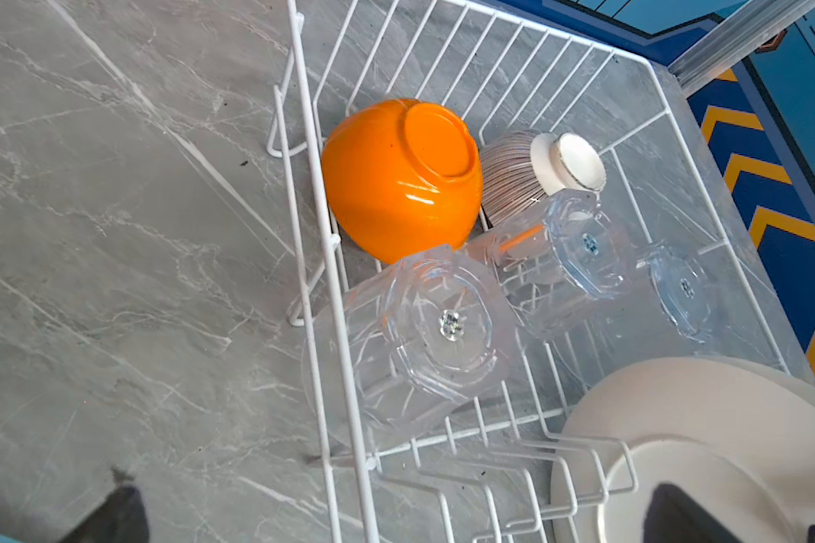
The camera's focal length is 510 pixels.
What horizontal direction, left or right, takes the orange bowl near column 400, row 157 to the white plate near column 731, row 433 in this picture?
Right.
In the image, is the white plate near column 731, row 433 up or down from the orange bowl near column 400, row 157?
Down.
